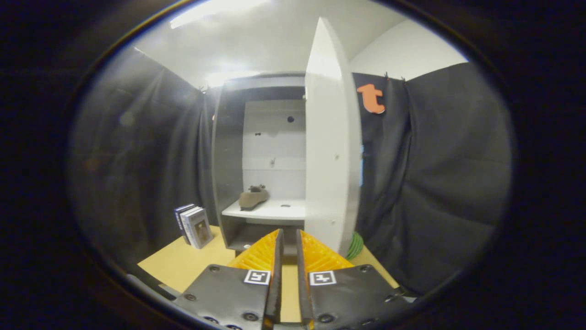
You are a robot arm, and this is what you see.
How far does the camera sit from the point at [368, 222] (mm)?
The camera's distance to the point at [368, 222] comes out to 913 millimetres.

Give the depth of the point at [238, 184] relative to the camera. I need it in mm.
The point at [238, 184] is at a depth of 729 millimetres.

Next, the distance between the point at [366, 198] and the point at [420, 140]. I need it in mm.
Straight-line distance, the point at [366, 198] to the point at [420, 140]: 582 millimetres.

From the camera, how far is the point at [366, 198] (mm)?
The camera's distance to the point at [366, 198] comes out to 896 millimetres.

